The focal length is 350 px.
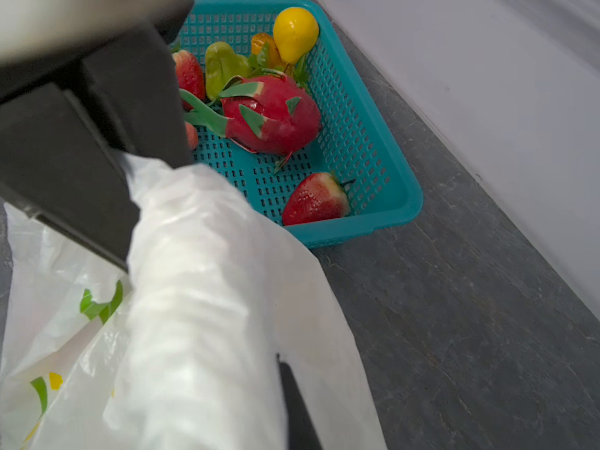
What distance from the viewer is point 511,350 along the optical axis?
405 mm

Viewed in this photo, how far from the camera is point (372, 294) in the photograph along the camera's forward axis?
40.1cm

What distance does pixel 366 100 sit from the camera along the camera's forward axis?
0.391 metres

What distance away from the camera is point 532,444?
0.365 m

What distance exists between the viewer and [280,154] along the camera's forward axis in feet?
1.406

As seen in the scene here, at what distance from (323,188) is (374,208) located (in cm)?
5.6

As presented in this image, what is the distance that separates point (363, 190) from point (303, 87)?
16.0cm

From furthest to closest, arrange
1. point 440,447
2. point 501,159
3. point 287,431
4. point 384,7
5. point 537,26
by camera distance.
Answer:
point 384,7
point 501,159
point 537,26
point 440,447
point 287,431

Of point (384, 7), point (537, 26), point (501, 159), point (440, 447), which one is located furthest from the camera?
point (384, 7)

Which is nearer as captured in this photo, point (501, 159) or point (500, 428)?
point (500, 428)

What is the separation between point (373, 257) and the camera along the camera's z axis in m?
0.423

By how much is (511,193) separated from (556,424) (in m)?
0.254

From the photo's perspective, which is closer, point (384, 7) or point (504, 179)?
point (504, 179)

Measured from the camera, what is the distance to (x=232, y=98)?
0.393m

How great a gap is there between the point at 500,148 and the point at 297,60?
29.4 cm

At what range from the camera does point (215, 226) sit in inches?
2.73

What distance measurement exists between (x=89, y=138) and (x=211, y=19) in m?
0.464

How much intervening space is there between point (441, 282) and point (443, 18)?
353 mm

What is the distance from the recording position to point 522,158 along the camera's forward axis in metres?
0.487

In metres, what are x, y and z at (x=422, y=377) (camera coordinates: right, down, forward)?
(0.113, 0.132, 0.371)

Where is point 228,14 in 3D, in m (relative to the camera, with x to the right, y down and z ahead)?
(-0.100, -0.276, 0.456)

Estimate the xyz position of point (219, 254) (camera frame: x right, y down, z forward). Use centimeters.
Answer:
(-1.5, 0.5, 6.3)
